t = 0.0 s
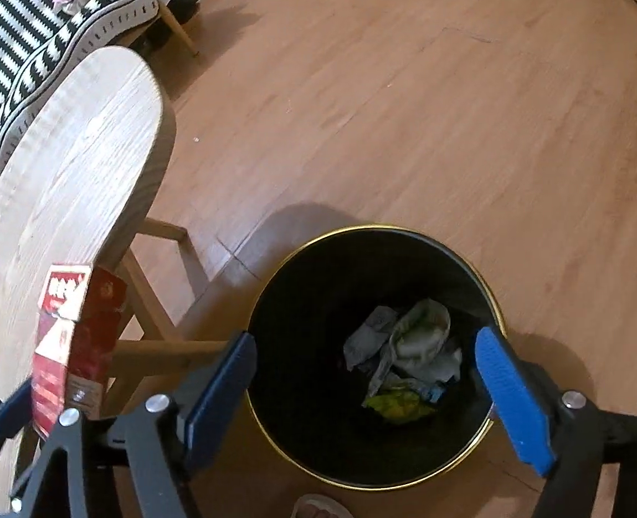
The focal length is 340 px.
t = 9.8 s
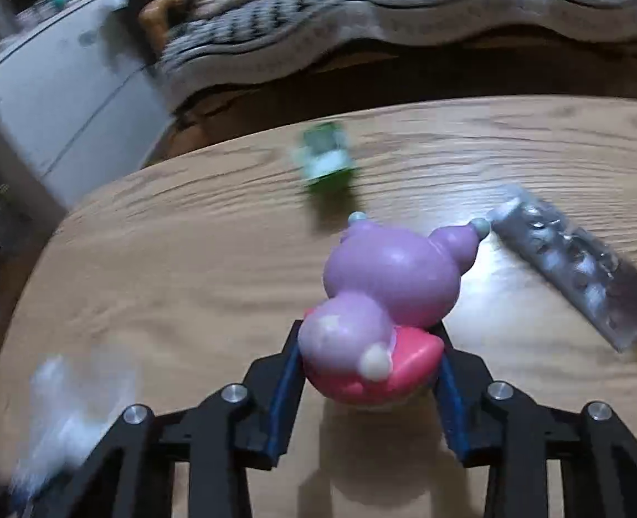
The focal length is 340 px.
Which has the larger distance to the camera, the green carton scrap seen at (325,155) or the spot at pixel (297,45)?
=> The spot at pixel (297,45)
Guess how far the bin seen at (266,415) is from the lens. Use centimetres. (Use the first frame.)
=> Approximately 30.1 cm
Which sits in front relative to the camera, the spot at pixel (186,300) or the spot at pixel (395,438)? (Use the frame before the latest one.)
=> The spot at pixel (395,438)
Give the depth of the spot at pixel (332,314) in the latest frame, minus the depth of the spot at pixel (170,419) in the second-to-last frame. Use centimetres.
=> 2.3 cm
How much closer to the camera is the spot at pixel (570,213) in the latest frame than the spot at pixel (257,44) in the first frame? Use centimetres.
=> 82.2 cm
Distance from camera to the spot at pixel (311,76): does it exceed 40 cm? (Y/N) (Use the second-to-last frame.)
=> Y
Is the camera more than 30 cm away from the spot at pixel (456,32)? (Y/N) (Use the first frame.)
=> Y
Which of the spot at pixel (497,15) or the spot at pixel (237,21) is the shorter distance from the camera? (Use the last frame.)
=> The spot at pixel (497,15)
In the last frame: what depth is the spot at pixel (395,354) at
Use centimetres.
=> Approximately 9.4 cm
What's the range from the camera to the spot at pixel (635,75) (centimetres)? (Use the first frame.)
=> Approximately 47.3 cm
